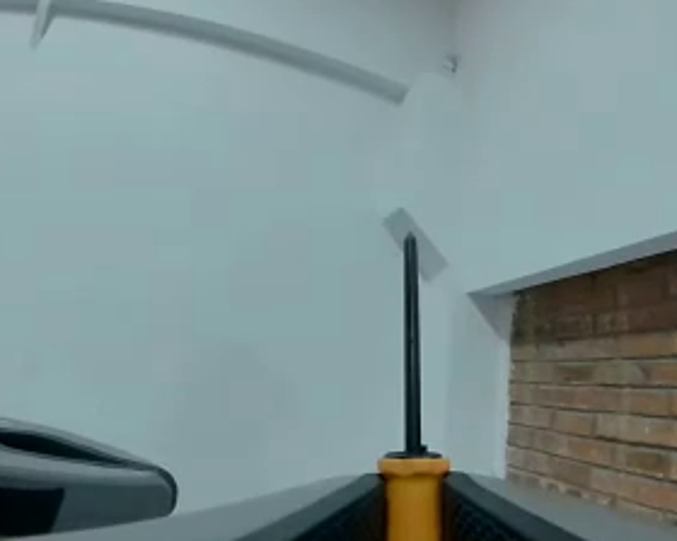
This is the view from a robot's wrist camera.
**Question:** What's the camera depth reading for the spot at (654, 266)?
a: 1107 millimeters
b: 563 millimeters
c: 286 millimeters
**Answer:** b

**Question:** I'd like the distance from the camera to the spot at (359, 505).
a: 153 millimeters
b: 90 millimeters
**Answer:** b

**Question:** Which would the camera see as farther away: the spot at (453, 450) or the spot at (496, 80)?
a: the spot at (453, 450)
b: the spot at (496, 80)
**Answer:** b

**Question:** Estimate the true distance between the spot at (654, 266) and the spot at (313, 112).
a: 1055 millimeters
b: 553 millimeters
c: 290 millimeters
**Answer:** a

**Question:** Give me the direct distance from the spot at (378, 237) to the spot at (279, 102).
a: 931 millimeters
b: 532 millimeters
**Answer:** b

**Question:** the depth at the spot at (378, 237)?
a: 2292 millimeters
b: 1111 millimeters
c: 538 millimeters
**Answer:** b

